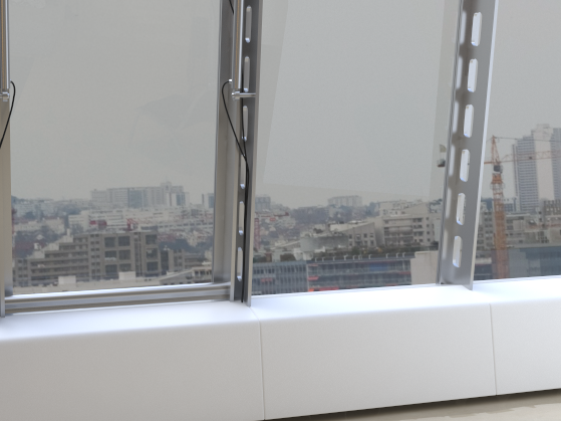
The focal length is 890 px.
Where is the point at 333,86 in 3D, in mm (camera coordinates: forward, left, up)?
(5647, -336, 783)

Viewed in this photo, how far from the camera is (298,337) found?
5353 mm

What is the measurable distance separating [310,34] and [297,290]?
1.67 meters

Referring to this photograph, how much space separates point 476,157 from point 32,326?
9.72ft

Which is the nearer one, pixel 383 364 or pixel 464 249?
pixel 383 364

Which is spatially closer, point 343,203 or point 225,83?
point 225,83

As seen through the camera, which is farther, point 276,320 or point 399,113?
point 399,113

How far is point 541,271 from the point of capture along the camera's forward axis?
6528 mm

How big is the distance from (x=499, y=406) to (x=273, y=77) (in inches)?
97.4

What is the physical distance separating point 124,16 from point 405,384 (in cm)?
279

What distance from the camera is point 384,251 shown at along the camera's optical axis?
6059mm

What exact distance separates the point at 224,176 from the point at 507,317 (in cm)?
202

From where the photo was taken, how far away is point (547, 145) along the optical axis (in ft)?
20.6

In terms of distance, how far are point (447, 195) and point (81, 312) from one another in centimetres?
255

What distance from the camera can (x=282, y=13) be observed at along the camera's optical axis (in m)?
5.42

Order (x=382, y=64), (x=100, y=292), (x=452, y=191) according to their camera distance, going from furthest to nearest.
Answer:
(x=452, y=191)
(x=382, y=64)
(x=100, y=292)

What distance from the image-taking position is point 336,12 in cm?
553

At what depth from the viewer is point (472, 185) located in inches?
232

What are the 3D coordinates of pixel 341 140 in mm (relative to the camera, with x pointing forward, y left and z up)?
(5754, -392, 454)

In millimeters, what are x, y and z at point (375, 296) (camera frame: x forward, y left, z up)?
(5759, -604, -547)

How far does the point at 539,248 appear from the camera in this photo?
647cm

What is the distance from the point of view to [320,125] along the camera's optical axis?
18.6ft

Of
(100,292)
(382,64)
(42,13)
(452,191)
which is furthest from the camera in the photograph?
(452,191)
